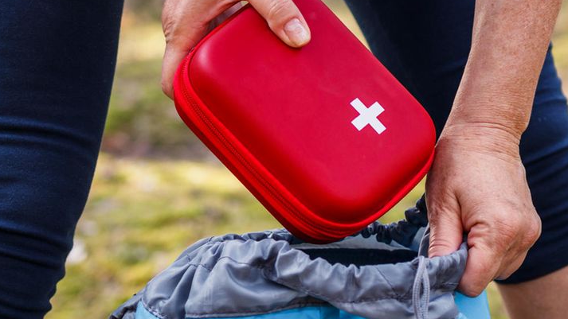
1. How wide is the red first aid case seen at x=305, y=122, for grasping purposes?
4.6in
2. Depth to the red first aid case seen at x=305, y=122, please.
27.3in
